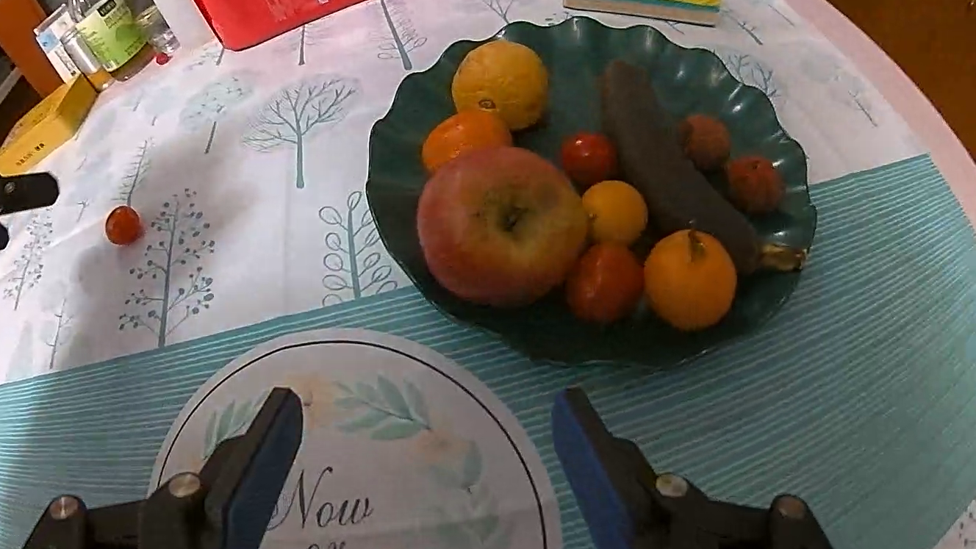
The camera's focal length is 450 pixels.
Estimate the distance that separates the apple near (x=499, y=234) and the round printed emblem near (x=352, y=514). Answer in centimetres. 13.0 cm
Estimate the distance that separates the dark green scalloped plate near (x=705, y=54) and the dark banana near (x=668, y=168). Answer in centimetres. 12.7 cm
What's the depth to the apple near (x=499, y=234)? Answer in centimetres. 15.6 cm
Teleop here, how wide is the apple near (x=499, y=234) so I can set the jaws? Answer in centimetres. 6.3 cm
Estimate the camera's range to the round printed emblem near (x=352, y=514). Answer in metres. 0.170 m
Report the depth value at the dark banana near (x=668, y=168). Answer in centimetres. 18.2 cm
